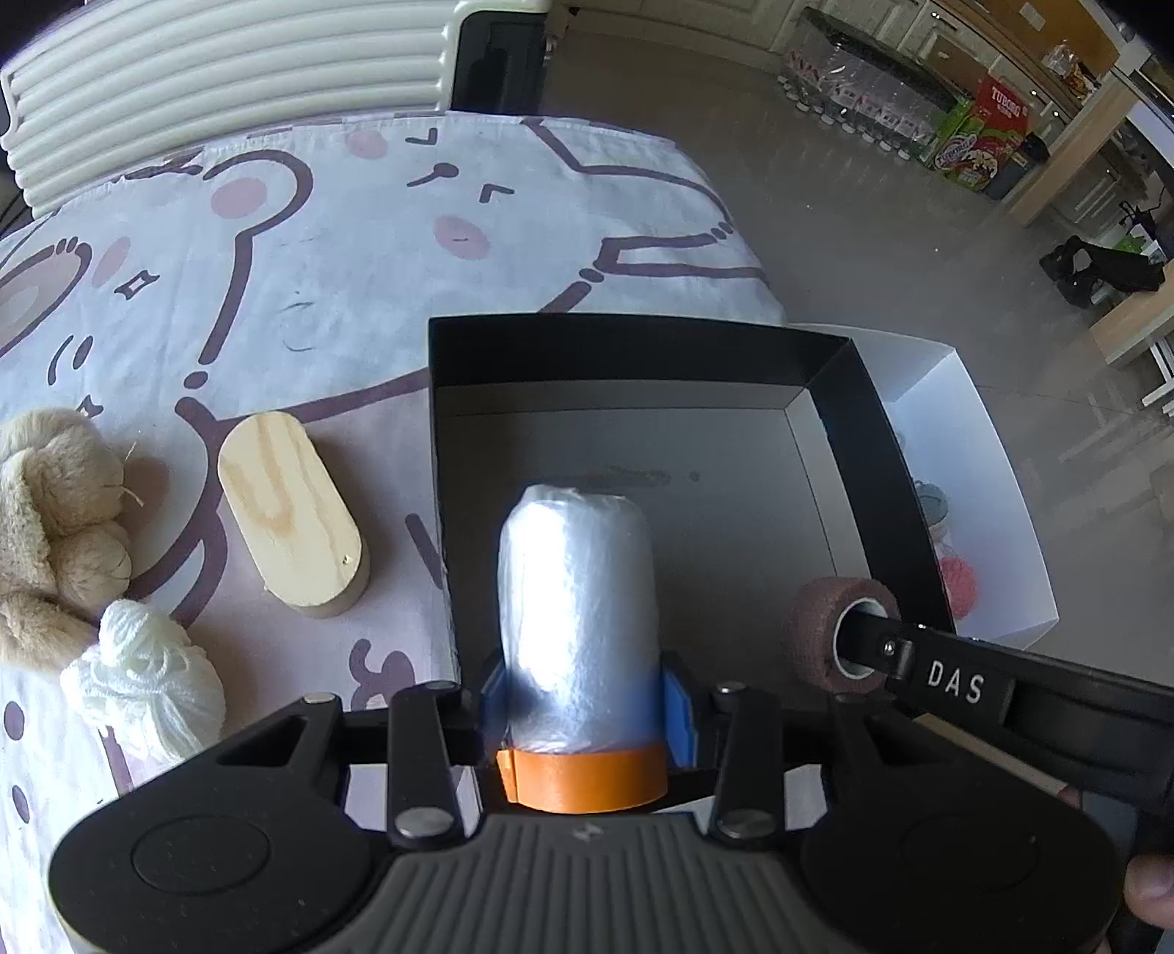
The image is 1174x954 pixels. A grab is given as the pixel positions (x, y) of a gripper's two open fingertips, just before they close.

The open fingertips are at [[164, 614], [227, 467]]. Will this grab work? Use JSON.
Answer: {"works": false, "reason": "finger_hits_object"}

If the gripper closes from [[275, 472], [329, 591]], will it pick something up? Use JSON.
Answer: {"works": false, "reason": "too_narrow"}

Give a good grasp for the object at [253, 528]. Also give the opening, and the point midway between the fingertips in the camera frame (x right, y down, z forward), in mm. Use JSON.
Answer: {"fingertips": [[233, 556], [359, 478]], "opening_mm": 66, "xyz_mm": [-124, -8, 211]}

